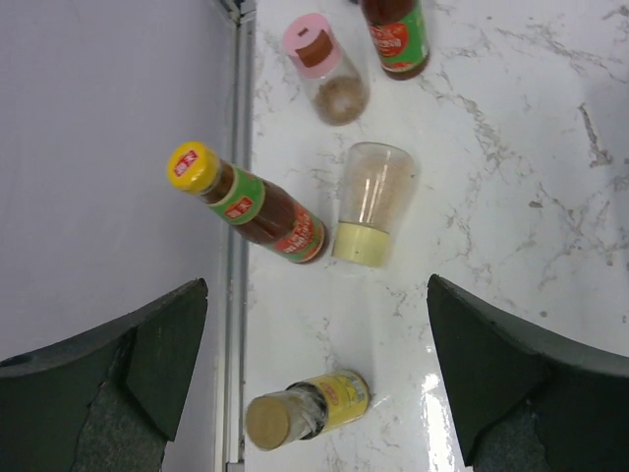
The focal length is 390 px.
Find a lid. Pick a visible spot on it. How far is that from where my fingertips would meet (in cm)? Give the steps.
Where the fingertips would meet: pixel (315, 285), depth ≈ 14.9 cm
Lid: pixel (361, 245), depth ≈ 33.8 cm
Ahead = object depth - fingertip depth = 33.8 - 14.9 = 18.9 cm
Right of the fingertips ≈ 3.7 cm
Down from the fingertips ≈ -1.2 cm
Distance = √(ahead² + right² + down²) = √(18.9² + 3.7² + (-1.2)²) = 19.3 cm
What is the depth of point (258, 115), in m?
0.484
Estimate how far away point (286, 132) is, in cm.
46.0
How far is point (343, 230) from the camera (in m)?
0.348
